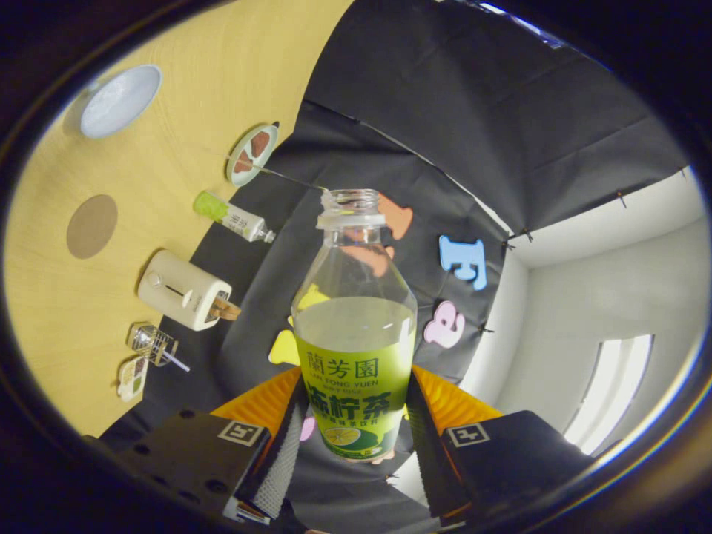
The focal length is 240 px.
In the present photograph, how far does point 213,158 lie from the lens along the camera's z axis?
0.42m

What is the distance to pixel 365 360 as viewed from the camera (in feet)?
0.31

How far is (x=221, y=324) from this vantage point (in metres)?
0.64

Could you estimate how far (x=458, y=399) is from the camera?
0.301ft

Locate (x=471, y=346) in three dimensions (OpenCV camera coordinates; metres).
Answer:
(0.619, 0.489, 1.110)

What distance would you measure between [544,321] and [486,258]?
104.6 cm

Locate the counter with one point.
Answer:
[64,311]

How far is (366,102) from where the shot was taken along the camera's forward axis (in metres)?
0.73

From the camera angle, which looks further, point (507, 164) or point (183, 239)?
point (507, 164)

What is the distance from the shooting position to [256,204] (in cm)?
70.2

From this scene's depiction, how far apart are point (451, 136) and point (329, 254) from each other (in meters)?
1.01

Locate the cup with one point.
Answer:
(120, 100)

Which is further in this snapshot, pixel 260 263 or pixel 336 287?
pixel 260 263

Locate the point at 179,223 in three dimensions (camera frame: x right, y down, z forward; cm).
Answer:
(-42.6, -12.3, 45.1)

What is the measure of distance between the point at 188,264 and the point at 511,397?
7.588ft

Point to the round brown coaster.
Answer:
[91,226]

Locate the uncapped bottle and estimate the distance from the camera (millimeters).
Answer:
[355, 326], 98 millimeters

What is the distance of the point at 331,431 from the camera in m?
0.11

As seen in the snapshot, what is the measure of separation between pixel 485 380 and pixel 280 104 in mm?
2016

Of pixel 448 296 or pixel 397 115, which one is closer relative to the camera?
pixel 397 115

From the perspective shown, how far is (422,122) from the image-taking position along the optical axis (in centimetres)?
76.6
